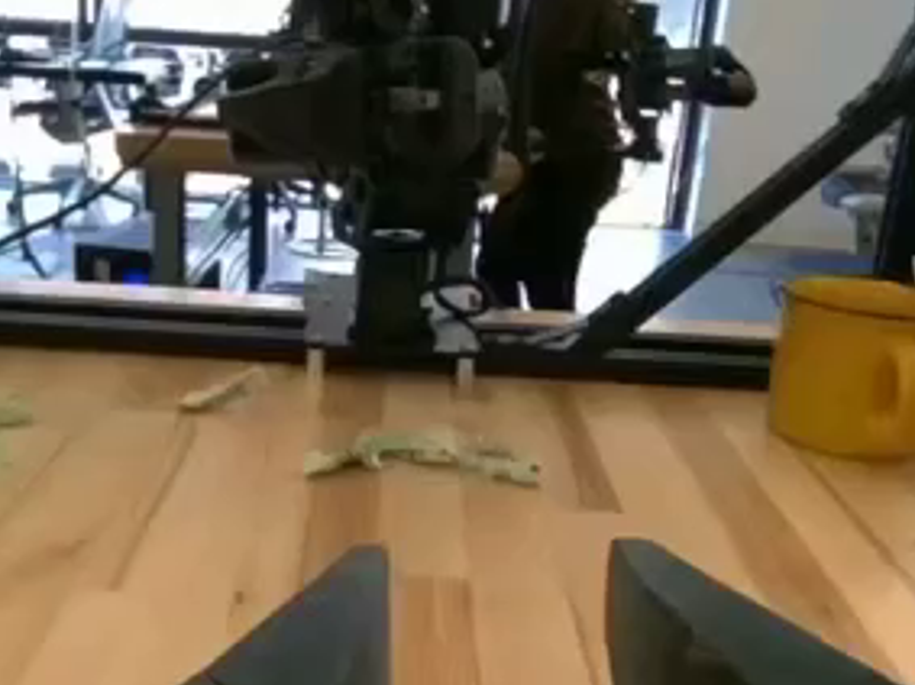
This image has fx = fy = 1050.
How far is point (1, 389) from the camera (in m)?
0.677
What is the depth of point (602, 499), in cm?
57.7
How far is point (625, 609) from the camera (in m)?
0.098
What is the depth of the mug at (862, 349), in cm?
68.8
